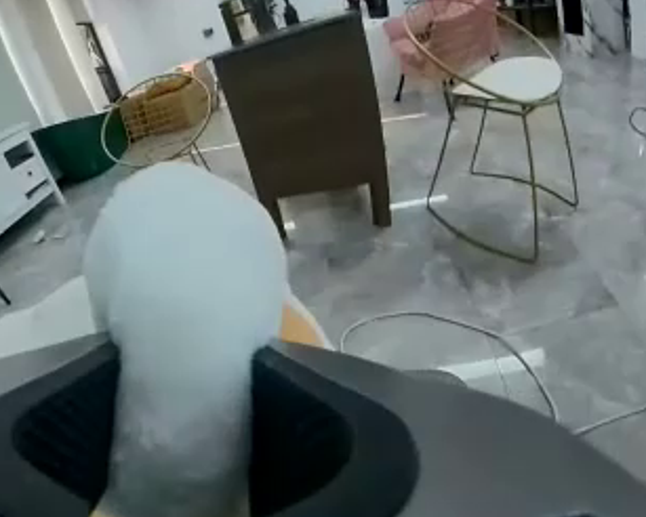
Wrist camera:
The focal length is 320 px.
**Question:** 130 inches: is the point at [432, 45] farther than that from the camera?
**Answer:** No.

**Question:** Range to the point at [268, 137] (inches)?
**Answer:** 39.0 inches.

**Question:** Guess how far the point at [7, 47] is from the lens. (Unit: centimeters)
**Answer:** 162.5 centimeters.

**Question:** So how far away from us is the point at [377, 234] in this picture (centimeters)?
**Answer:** 124.0 centimeters.

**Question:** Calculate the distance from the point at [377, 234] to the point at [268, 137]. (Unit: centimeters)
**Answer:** 53.6 centimeters.

